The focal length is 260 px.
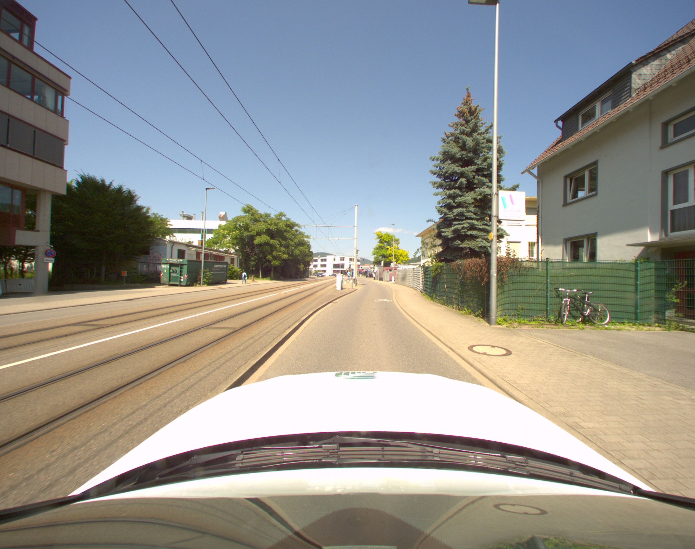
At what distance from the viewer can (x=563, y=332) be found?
20.6 ft

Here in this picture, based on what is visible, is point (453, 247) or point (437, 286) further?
point (453, 247)

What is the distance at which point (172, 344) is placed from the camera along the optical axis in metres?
4.90

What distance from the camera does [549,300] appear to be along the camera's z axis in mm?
7586

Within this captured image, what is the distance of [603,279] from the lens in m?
7.57

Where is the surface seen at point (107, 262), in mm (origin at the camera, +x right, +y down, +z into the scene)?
(-22162, -920, 23542)

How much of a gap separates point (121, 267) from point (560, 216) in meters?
37.5

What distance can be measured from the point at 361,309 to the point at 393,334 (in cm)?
459

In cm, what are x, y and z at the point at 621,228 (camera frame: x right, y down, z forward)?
(1022, -167, 988)

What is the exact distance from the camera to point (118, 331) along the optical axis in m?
5.74

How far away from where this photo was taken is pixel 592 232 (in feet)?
36.2

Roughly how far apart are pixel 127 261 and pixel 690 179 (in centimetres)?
3927

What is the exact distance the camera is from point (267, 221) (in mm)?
43636

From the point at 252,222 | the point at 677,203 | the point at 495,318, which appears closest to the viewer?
the point at 495,318

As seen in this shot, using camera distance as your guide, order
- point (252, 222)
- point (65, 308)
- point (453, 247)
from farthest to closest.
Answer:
point (252, 222)
point (453, 247)
point (65, 308)

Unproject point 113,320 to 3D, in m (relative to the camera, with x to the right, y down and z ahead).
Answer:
(-6.50, 1.27, 7.06)

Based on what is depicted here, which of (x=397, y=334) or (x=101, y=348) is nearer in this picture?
(x=101, y=348)

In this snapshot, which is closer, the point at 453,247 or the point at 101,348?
the point at 101,348

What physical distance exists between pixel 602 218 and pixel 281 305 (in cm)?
1373

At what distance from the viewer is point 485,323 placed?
724cm

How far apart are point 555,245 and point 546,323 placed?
26.6ft

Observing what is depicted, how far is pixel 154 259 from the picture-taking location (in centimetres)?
2737

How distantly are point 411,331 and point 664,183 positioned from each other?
10.0m
